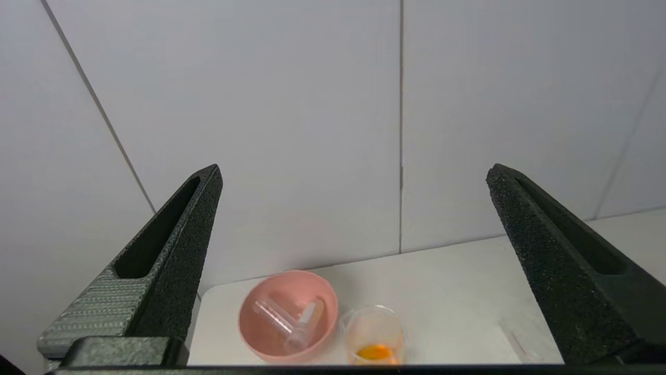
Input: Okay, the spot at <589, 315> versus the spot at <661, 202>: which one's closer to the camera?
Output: The spot at <589, 315>
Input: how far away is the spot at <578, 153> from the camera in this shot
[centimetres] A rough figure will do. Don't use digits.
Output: Fifty-seven centimetres
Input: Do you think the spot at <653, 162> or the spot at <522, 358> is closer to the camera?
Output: The spot at <522, 358>
